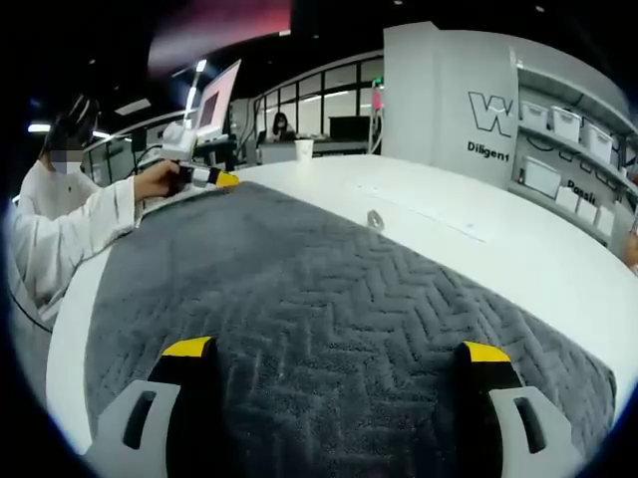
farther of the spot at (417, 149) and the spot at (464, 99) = spot at (417, 149)
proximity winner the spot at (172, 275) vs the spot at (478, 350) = spot at (478, 350)
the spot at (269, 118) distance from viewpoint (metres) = 5.22
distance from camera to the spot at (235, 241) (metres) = 0.22
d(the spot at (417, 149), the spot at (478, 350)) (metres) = 2.74
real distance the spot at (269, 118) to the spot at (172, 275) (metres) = 6.57
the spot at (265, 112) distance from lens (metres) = 5.24
